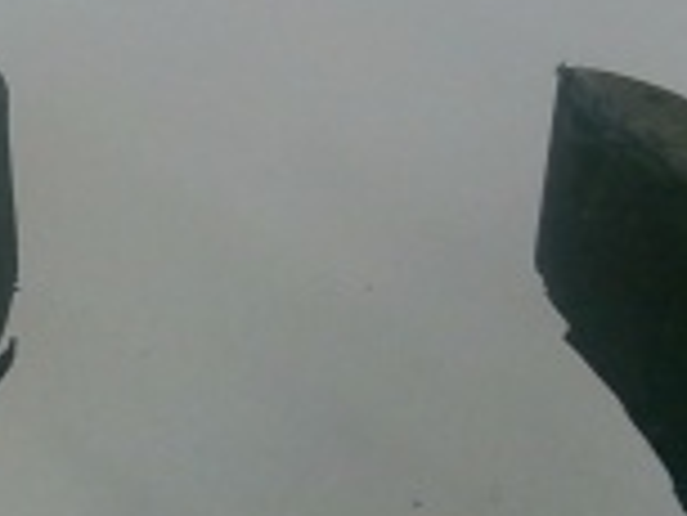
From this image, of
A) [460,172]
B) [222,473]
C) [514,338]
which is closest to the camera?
[222,473]

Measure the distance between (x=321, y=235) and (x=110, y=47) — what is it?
3.23 inches

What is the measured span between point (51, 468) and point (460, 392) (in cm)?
8.0

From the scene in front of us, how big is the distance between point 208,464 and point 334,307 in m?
0.043

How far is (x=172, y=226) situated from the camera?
0.718 feet

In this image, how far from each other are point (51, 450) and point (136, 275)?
42mm

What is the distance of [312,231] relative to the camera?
22.0 centimetres

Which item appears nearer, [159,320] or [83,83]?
[159,320]

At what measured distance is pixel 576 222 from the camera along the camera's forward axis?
0.101 meters

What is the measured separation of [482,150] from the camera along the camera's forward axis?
0.238 meters

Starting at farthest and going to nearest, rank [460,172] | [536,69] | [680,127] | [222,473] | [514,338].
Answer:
[536,69], [460,172], [514,338], [222,473], [680,127]

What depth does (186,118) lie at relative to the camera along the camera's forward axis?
238 millimetres

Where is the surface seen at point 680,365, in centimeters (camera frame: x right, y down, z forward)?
(2.7, 0.9, 8.7)

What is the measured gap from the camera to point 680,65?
0.848 feet

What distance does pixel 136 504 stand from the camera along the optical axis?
0.182m

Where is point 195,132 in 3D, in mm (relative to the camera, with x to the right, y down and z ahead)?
(-36, -31, 235)

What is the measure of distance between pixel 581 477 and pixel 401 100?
10.0cm

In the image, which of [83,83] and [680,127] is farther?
[83,83]

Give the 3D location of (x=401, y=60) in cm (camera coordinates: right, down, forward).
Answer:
(1.5, -5.2, 25.4)

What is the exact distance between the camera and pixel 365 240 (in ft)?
0.723

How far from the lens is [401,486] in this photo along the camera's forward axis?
0.617 ft

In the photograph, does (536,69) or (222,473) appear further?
(536,69)
